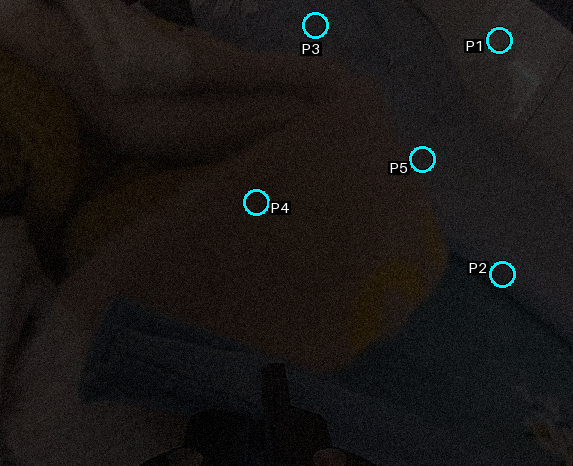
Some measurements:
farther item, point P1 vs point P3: point P1
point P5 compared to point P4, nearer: point P4
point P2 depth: 47.4 cm
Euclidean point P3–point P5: 21.5 cm
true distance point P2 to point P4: 42.0 cm
